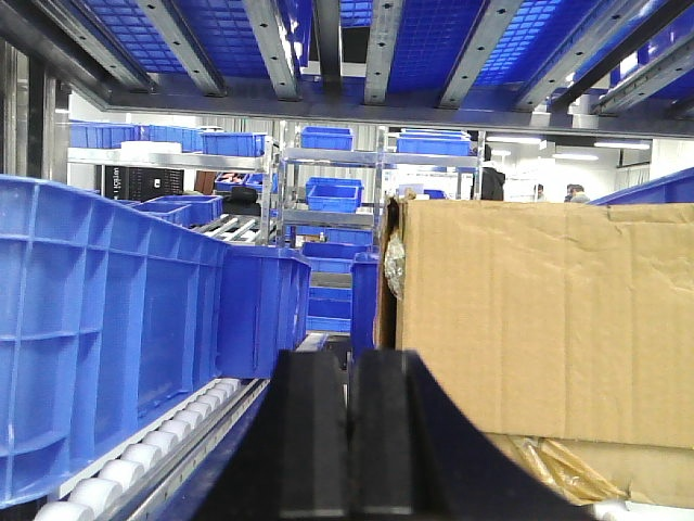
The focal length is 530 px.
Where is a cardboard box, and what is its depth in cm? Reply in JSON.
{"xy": [542, 315], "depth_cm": 36.4}
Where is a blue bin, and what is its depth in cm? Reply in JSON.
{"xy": [110, 347], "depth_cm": 35.9}
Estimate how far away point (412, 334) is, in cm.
36.8
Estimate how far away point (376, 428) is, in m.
0.087
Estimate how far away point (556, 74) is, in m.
0.916
